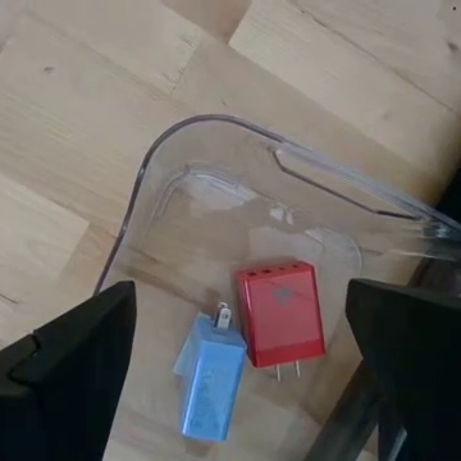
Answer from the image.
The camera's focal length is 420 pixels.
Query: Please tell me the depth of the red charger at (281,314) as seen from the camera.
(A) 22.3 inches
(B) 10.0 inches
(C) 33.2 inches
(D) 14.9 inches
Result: B
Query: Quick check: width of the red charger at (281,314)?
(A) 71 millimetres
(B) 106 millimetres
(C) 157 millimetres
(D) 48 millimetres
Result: D
